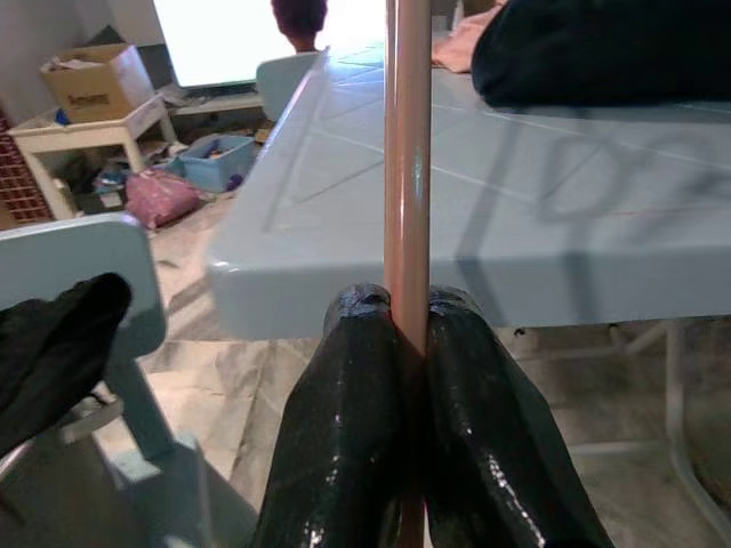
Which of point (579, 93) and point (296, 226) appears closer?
point (296, 226)

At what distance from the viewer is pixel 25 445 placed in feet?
1.101

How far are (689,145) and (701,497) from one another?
2.652ft

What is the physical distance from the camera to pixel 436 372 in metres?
0.069

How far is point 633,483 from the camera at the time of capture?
2.913 feet

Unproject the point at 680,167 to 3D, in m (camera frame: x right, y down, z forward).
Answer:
(0.169, -0.057, 0.252)

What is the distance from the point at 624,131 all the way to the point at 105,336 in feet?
1.567

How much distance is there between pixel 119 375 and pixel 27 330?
213mm

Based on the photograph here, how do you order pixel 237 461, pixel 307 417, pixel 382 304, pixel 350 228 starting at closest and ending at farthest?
pixel 307 417 → pixel 382 304 → pixel 350 228 → pixel 237 461

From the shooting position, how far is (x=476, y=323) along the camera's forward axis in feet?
0.253

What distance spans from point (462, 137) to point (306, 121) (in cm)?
14.7

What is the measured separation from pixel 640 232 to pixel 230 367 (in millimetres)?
1175

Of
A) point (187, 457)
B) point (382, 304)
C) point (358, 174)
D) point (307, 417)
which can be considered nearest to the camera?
point (307, 417)

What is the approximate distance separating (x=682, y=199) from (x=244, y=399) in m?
1.082

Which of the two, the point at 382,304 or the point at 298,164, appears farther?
the point at 298,164

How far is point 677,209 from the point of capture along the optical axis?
213mm

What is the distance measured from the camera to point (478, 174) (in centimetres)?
27.1

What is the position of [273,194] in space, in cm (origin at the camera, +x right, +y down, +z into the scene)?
(-5.5, -4.5, 26.9)

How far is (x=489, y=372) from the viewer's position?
0.215 ft

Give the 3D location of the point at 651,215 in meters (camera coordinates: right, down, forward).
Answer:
(0.128, -0.026, 0.211)

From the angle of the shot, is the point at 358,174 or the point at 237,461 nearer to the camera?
the point at 358,174

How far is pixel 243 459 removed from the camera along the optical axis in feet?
3.301

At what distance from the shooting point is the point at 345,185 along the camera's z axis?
0.271 m
